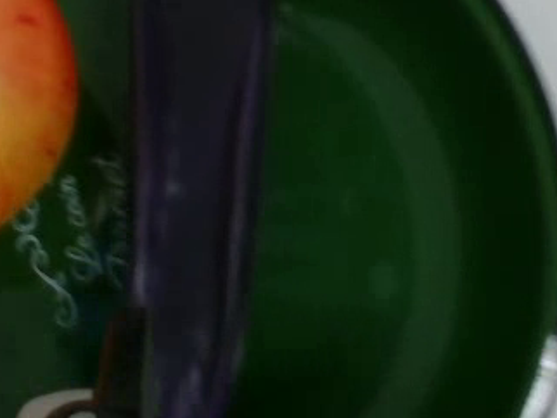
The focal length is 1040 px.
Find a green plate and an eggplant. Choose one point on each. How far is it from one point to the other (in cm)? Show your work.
Green plate: at (433, 230), depth ≈ 27.4 cm
Eggplant: at (198, 142), depth ≈ 25.3 cm
Difference in the image plane ≈ 6.5 cm
Depth difference = 27.4 − 25.3 = 2.1 cm
Straight-line distance = √(difference in the image plane² + depth difference²) = √(6.5² + 2.1²) = 6.8 cm
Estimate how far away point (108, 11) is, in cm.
29.1
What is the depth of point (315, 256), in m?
0.278
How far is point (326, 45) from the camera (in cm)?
28.6
